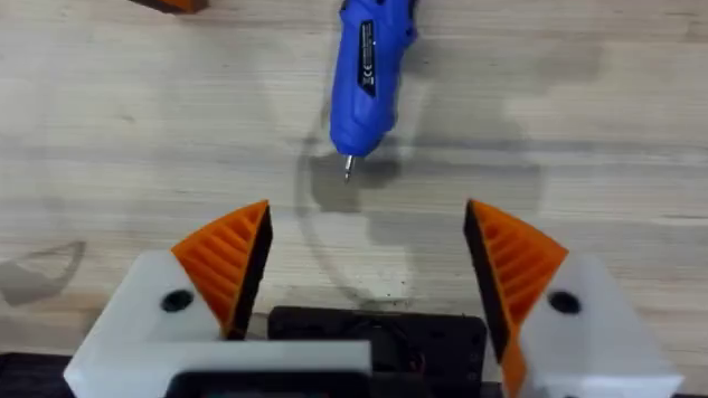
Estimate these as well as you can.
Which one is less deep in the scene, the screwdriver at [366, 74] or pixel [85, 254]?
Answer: screwdriver at [366, 74]
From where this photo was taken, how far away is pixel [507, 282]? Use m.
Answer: 0.152
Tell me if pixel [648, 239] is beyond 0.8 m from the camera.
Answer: No.
